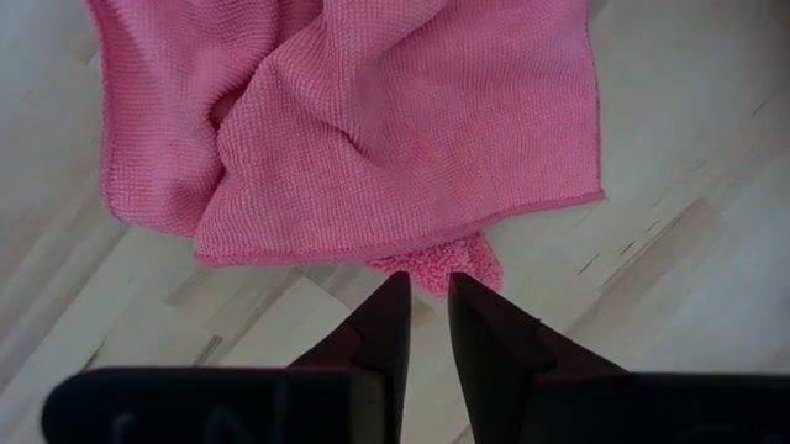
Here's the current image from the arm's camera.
Counting only the direction the gripper points, the pink cloth near x=336, y=130 is ahead of the jaw tips by 6 centimeters.
The lateral shift required before the jaws line up with the pink cloth near x=336, y=130 is 3 centimeters to the left.
In the wrist view, the vertical jog that puts the tool tip in line with the pink cloth near x=336, y=130 is 4 centimeters up.
